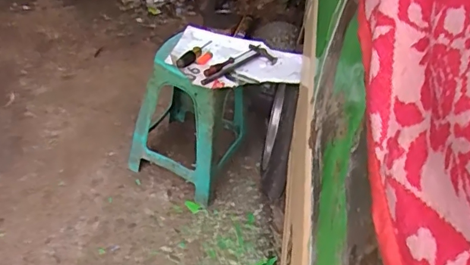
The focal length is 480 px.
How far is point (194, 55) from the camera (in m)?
1.426
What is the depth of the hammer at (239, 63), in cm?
141.0
